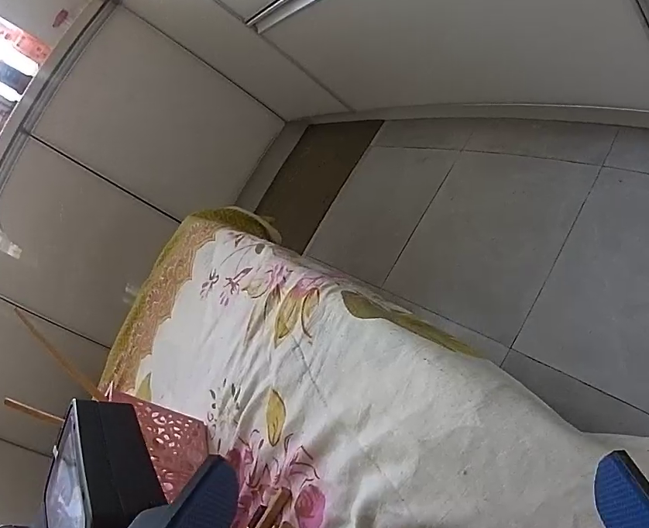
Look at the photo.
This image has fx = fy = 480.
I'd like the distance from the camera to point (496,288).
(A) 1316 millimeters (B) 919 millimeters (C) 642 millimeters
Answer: (C)
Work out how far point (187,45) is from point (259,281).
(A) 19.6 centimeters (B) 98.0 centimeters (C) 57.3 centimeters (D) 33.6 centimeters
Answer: (B)
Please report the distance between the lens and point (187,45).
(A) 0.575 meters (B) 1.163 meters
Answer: (B)
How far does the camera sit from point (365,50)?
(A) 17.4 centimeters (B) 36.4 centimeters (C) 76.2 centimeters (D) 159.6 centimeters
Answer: (C)
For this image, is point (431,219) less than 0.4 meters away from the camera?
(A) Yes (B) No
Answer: (B)
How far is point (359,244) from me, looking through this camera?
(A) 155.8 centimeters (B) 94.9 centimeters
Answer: (B)
